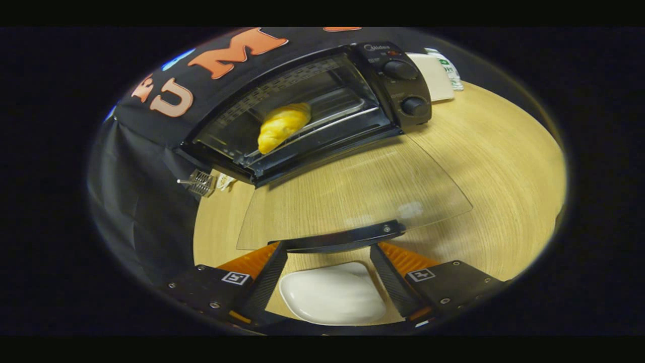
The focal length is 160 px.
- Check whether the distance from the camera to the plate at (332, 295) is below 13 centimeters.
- no
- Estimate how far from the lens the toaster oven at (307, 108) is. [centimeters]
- about 24.5 centimeters
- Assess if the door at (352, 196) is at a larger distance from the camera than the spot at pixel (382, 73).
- yes
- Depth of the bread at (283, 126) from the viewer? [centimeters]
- about 21.1 centimeters
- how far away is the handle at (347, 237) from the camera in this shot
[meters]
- about 0.150 meters
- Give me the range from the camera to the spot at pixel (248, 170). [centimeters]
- about 30.8 centimeters
